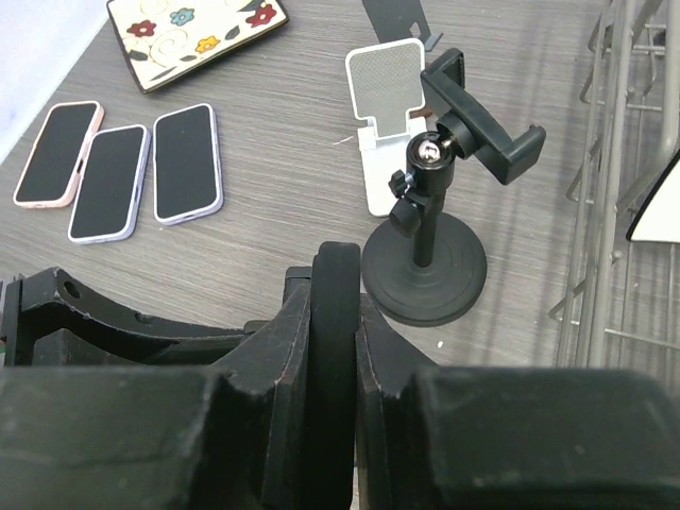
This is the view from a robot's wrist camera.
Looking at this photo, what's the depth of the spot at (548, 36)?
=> Measured from the camera, the spot at (548, 36) is 0.466 meters away.
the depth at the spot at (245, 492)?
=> The z-distance from the camera to the spot at (245, 492) is 0.058 meters.
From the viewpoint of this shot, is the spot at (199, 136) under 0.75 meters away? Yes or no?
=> Yes.
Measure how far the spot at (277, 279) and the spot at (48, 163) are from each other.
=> The direct distance between the spot at (277, 279) and the spot at (48, 163) works out to 0.337 meters.
